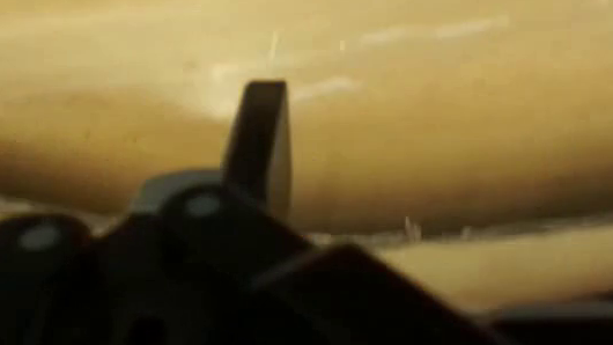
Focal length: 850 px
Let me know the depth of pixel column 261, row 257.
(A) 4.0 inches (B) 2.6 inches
A

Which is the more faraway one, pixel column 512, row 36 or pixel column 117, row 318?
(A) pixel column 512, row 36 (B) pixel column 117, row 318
A

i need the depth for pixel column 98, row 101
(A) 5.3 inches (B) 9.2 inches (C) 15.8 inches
C

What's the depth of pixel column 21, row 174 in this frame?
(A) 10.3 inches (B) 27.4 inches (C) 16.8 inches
C

